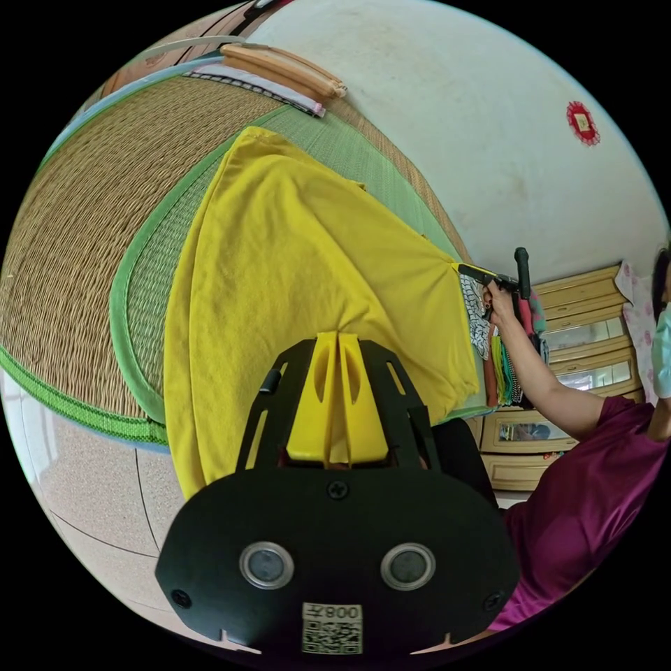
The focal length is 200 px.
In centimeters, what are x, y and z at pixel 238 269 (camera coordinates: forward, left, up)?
(14.8, 8.7, 6.1)

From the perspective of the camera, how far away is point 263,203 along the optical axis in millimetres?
173

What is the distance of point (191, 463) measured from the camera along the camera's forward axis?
9.5 cm

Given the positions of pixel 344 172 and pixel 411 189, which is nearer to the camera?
pixel 344 172

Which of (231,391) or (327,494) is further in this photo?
(231,391)

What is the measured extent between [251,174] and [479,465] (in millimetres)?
756

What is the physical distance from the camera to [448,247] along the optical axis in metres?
0.761

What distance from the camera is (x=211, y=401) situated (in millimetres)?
116

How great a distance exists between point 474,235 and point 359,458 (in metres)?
1.582

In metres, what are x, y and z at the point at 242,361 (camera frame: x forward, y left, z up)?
(0.136, 0.073, -0.015)

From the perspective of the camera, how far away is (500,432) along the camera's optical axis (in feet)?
4.500

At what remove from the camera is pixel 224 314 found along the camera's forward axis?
134 millimetres

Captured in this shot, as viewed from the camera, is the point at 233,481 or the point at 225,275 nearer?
the point at 233,481

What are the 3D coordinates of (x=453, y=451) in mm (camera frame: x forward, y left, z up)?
(416, -300, -290)

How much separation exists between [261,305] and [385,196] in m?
0.465

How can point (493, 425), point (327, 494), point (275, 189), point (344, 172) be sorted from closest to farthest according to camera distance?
point (327, 494), point (275, 189), point (344, 172), point (493, 425)

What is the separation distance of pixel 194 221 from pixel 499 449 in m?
2.303

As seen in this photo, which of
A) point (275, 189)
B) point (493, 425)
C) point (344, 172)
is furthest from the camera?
point (493, 425)

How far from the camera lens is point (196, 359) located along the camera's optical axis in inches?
4.56

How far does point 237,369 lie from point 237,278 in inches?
2.94

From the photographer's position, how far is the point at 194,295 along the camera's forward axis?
0.121 meters

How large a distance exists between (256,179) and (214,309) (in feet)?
0.523

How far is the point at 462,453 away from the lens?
1.363 ft
